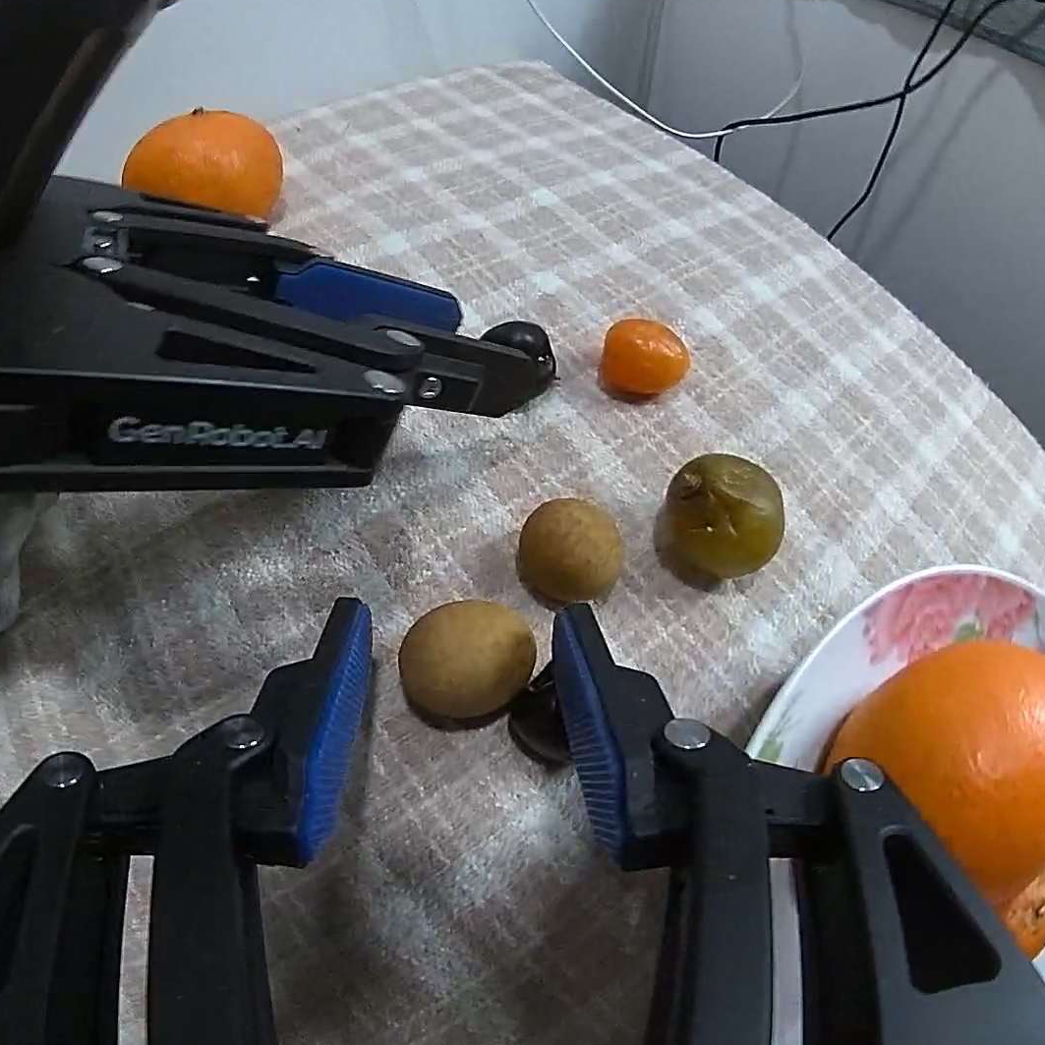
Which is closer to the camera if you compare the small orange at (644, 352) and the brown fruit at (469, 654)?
brown fruit
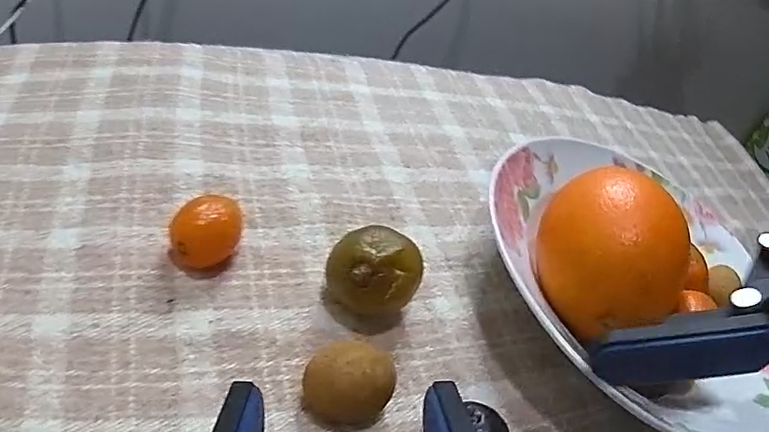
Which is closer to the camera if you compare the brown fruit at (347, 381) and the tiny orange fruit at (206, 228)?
brown fruit
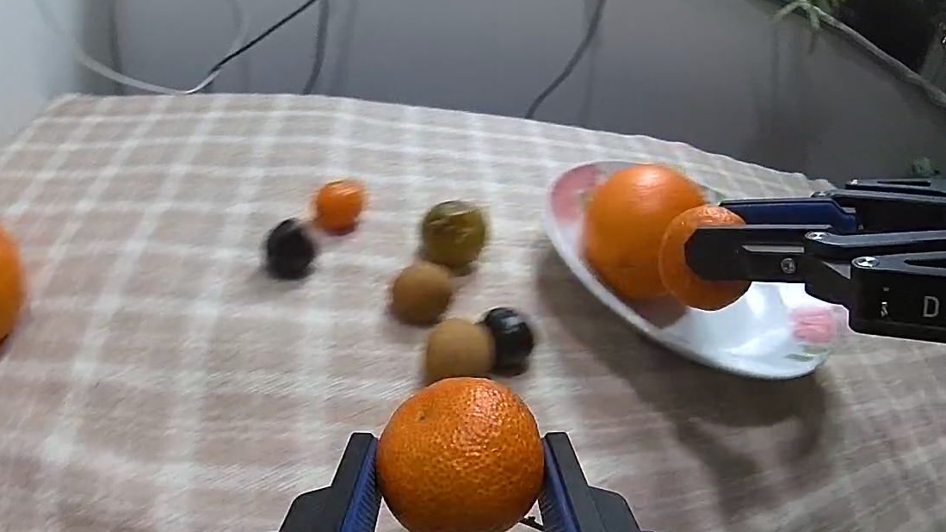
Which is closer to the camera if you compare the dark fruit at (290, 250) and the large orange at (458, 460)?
large orange
